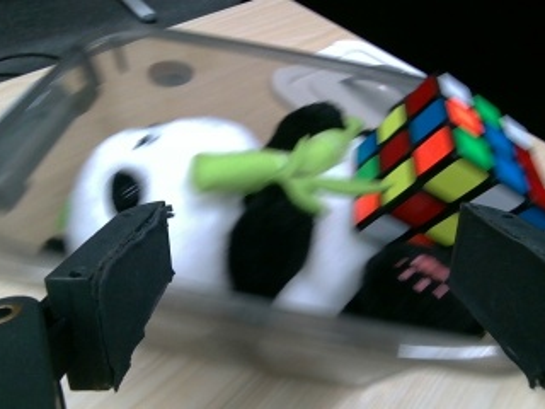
Question: If I'm looking through this camera, how far away is the cube at <452, 157>? No need to be exact.
Answer: 12 centimetres

Question: If I'm looking through this camera, how far away is the panda at <174, 186>? No need to be exact.
Answer: 17 centimetres

Question: If I'm looking through this camera, how far away is the spot at <186, 317>? No need to be exact.
Answer: 12 centimetres

Question: If I'm looking through this camera, how far away is the spot at <363, 162>? No need to be exact.
Answer: 18 centimetres

Question: If I'm looking through this camera, how far away is the spot at <210, 362>? No need to be exact.
Answer: 23 centimetres

